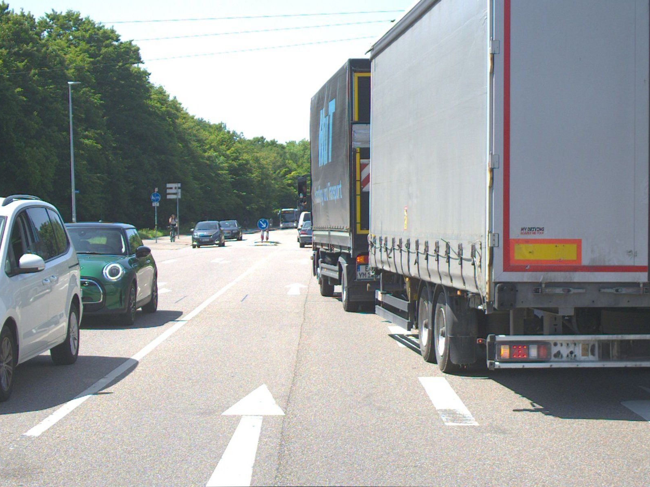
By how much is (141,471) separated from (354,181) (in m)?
11.6

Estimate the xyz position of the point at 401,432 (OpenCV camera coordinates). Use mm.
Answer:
(554, 1357, 10090)

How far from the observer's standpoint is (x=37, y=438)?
31.7 ft

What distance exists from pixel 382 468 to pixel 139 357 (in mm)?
6917

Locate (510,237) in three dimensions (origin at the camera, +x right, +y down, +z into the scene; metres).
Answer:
(1.36, -0.04, 10.27)

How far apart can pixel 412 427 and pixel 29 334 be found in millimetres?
3488

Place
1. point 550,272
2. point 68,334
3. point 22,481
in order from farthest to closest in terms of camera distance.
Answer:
point 68,334
point 550,272
point 22,481

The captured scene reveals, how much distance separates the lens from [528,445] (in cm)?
985

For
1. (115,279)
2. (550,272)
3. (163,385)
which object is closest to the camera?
(550,272)

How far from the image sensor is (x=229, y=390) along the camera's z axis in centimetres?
1222

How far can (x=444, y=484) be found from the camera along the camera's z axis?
811 cm

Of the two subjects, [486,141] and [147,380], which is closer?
[486,141]

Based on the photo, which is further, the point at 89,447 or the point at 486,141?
the point at 486,141

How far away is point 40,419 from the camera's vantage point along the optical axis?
10.5 m

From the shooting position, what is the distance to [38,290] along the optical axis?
1213 centimetres

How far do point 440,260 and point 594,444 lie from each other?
4007 millimetres

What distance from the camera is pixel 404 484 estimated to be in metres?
8.13

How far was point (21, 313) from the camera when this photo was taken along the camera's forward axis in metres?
11.4

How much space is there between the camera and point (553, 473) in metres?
8.45

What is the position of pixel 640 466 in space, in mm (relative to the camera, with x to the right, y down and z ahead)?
(1978, 1388, 8760)

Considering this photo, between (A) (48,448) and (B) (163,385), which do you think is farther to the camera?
(B) (163,385)

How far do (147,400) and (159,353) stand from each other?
3971 mm

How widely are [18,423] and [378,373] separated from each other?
174 inches
